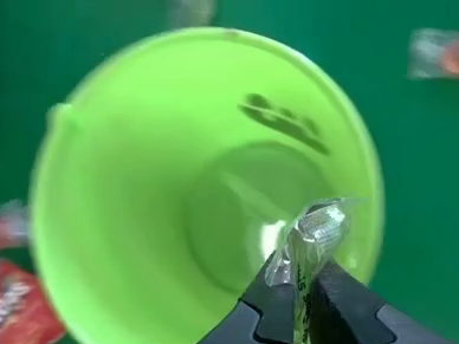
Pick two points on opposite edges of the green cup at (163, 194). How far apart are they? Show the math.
Real size ~ 14.8 cm
Edges: (35, 243), (361, 121)
Size in the image = sqrt((361 - 35)**2 + (243 - 121)**2) = 348 px
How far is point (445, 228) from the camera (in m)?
0.24
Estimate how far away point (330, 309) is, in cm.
7.6
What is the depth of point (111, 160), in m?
0.20
